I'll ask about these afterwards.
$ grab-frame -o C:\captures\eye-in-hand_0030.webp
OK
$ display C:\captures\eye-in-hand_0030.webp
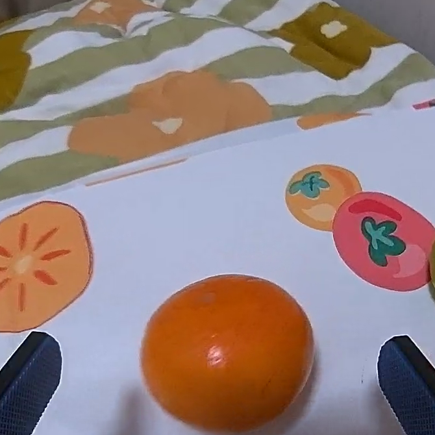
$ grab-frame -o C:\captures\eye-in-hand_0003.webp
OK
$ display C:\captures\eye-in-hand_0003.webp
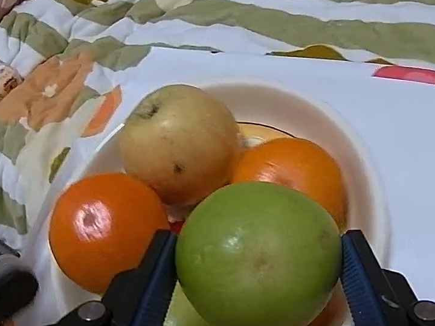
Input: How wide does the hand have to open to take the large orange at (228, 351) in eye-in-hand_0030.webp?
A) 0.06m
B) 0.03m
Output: A
